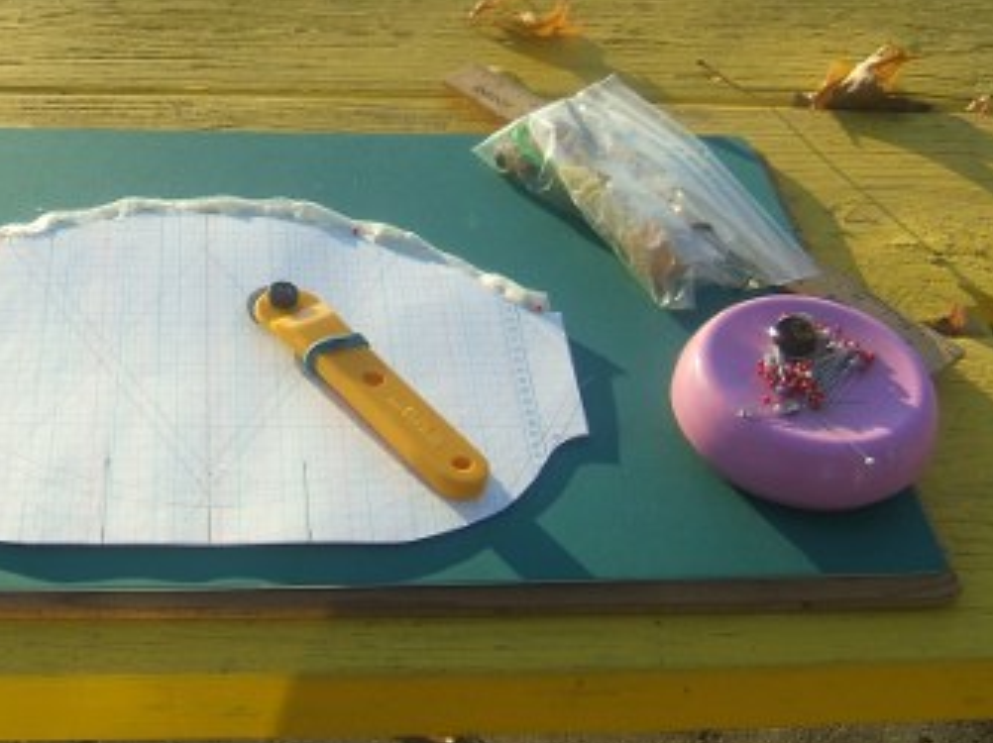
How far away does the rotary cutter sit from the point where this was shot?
That's 94.2 centimetres.

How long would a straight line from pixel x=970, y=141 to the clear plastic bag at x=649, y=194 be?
Around 20.2 centimetres, point to point.

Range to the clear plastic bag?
The depth is 103.3 centimetres.

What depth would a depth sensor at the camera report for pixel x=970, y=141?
Estimated at 113.8 centimetres.

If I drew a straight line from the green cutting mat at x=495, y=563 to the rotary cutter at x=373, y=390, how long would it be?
About 9.1 centimetres apart.

